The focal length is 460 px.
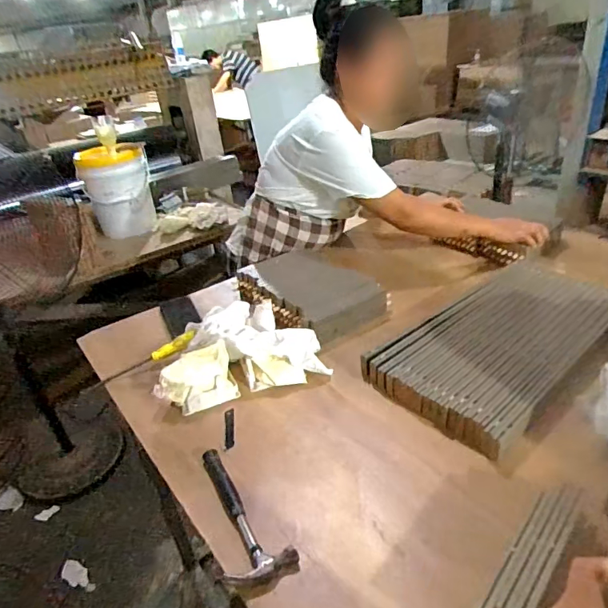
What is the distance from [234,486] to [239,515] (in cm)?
5.2

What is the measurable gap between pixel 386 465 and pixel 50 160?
241.6 centimetres

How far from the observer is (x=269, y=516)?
0.643m

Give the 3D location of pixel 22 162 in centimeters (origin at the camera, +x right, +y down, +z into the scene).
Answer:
(-147.3, -73.8, 243.5)

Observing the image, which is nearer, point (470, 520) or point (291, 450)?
point (470, 520)

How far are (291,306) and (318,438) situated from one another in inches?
13.39

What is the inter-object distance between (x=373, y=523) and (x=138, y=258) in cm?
187.5

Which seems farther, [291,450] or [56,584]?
[56,584]

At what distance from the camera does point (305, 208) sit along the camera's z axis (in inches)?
49.85

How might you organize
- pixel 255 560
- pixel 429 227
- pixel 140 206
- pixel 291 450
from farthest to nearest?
pixel 140 206
pixel 429 227
pixel 291 450
pixel 255 560

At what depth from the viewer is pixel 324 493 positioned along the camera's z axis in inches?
26.57

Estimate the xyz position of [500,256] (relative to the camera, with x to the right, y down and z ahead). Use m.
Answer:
(0.507, -0.123, 1.199)

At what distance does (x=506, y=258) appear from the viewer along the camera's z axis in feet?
3.904

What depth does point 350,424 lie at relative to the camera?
0.789 meters

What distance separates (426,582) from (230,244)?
3.266ft

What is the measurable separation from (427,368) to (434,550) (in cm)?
31.2

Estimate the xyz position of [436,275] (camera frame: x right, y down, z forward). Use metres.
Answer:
(0.352, -0.076, 1.236)

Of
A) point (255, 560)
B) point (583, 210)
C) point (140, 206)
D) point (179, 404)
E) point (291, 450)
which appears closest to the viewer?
point (255, 560)

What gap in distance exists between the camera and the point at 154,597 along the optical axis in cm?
136.2

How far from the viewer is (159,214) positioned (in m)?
2.434

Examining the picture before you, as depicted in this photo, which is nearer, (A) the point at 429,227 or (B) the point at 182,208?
(A) the point at 429,227

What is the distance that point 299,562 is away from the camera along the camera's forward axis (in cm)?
58.5

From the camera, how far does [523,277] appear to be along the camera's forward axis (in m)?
1.016
